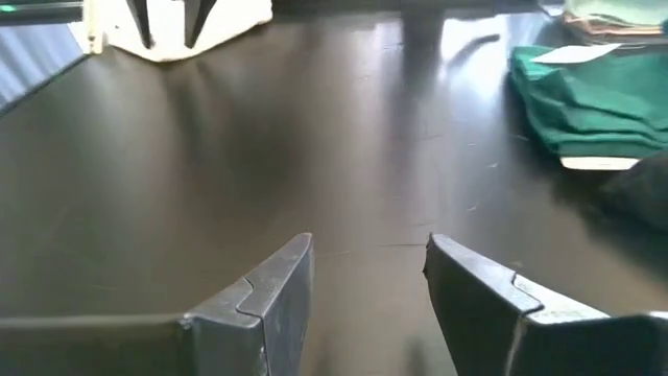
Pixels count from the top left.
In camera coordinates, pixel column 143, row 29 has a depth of twenty-nine centimetres.
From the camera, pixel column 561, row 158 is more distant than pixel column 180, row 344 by fifteen centimetres.
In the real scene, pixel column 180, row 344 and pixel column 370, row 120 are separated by twenty-one centimetres, point to point.
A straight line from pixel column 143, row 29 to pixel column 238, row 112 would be fourteen centimetres long.
